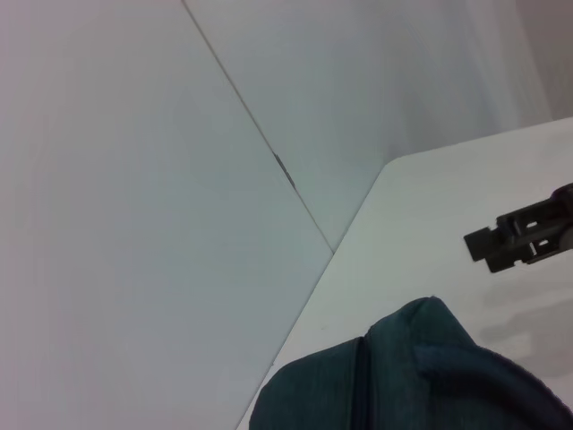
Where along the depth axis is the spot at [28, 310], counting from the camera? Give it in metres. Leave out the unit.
0.372

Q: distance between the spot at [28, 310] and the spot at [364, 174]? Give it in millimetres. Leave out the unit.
475

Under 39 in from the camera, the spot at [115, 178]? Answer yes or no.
Yes.

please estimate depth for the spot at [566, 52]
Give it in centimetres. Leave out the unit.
142.9

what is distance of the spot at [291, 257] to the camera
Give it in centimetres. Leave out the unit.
59.5

